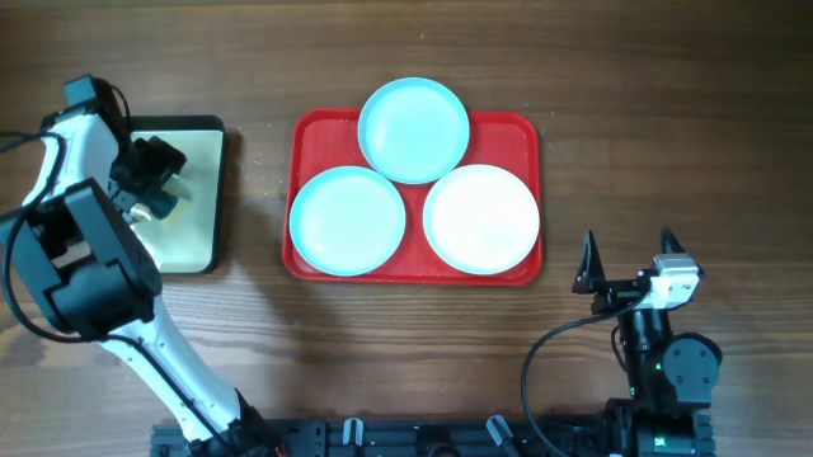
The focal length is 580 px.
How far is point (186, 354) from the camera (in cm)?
62.2
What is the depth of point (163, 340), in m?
0.579
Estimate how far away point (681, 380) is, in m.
0.581
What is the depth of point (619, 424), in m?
0.652
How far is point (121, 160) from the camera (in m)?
0.751
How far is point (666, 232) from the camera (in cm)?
73.7
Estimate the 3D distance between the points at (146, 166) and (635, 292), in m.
0.672
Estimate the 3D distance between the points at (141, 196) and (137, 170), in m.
0.051
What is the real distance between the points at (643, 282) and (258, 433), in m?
0.496
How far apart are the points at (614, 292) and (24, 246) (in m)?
0.605
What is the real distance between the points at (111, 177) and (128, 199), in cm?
6.0
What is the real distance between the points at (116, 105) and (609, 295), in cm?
68.3
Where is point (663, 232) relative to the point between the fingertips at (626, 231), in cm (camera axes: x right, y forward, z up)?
4.8, 0.1, -0.2
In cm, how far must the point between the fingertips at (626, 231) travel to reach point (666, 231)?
4.8
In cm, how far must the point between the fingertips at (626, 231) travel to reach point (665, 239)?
4.9
